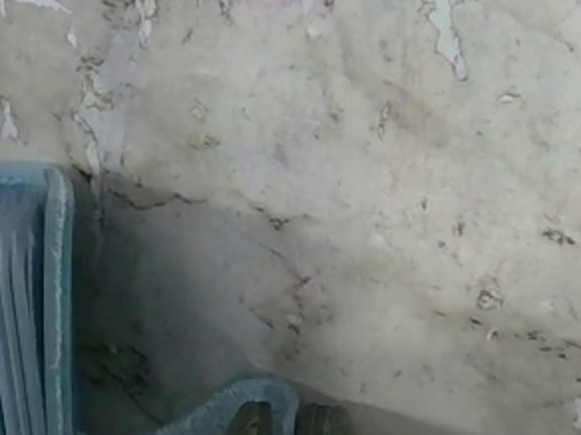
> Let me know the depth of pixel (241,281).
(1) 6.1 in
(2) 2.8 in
1
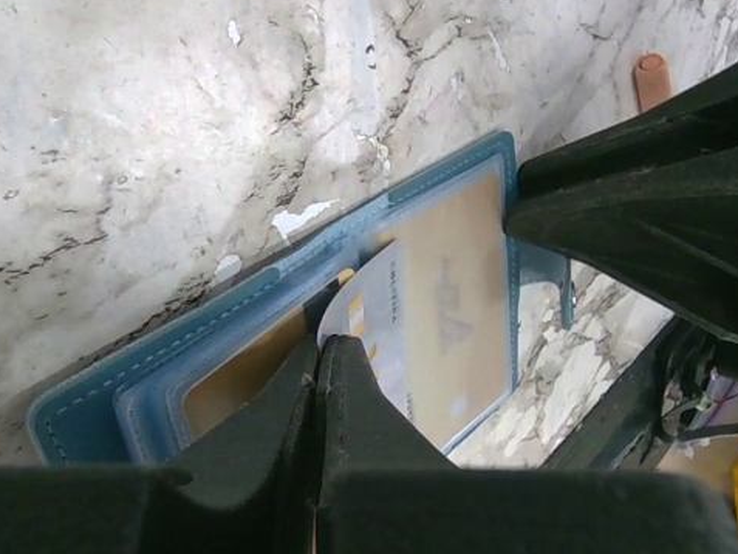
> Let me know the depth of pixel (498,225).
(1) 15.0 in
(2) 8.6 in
2
